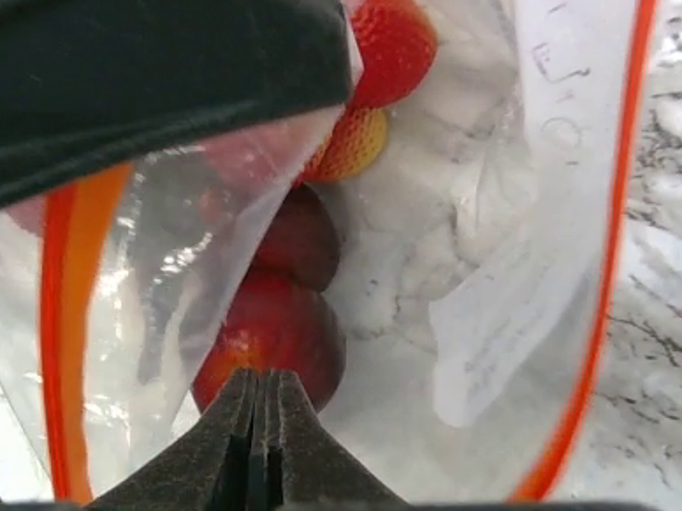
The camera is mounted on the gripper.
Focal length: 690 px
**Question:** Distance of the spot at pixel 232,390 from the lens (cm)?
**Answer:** around 12.4 centimetres

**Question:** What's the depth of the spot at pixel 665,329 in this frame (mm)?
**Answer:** around 195 millimetres

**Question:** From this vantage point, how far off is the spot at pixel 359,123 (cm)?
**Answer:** around 22.4 centimetres

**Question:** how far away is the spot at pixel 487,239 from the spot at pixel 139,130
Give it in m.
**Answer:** around 0.153 metres

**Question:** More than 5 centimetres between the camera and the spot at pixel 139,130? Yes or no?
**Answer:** yes

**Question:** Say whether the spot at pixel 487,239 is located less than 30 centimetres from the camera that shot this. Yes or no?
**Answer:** yes

